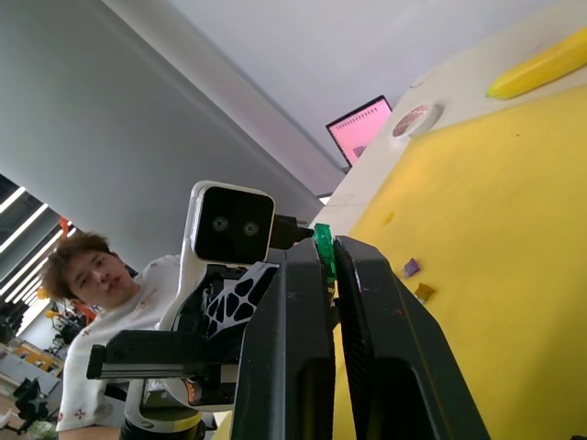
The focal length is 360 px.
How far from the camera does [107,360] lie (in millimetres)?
135

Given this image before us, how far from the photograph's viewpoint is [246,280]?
0.449 feet

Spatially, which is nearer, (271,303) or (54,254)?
(271,303)

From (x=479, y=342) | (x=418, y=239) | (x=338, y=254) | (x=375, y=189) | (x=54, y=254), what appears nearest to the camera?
(x=338, y=254)

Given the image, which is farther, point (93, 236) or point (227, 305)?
point (93, 236)

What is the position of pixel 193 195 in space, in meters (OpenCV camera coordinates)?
(-0.055, -0.011, 0.204)

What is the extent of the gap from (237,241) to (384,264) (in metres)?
0.139

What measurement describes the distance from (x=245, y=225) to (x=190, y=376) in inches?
3.34

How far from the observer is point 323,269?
0.076m

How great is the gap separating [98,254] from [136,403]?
0.844m

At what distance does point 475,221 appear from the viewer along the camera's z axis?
13.75 inches

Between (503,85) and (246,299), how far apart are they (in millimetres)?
514

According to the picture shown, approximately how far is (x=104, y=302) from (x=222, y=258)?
2.994ft

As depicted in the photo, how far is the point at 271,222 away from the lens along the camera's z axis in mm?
212

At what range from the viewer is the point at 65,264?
94.5cm

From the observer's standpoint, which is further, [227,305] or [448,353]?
[227,305]

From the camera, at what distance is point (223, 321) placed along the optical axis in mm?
143

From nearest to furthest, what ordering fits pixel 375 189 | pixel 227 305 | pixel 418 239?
1. pixel 227 305
2. pixel 418 239
3. pixel 375 189

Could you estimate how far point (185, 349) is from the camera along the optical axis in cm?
14.9

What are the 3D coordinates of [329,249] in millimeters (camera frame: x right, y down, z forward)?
(10, 9, 96)

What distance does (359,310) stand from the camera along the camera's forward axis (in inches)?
2.62

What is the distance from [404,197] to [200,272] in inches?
14.50

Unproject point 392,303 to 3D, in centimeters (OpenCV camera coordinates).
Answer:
(1.9, 1.6, 6.7)
